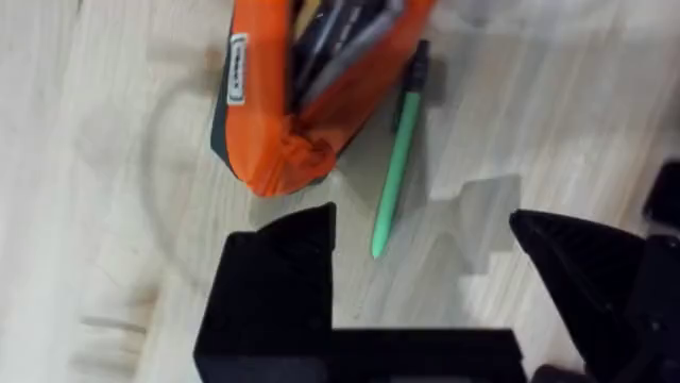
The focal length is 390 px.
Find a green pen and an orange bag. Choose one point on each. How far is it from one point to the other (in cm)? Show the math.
Green pen: at (417, 72), depth ≈ 25.1 cm
Orange bag: at (279, 138), depth ≈ 17.5 cm
Difference across the image ≈ 9.5 cm
Depth difference = 25.1 - 17.5 = 7.6 cm
Straight-line distance = sqrt(difference across the image^2 + depth difference^2) = sqrt(9.5^2 + 7.6^2) = 12.2 cm
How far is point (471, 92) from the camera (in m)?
0.265
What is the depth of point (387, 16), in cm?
16.9
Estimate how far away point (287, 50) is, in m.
0.179
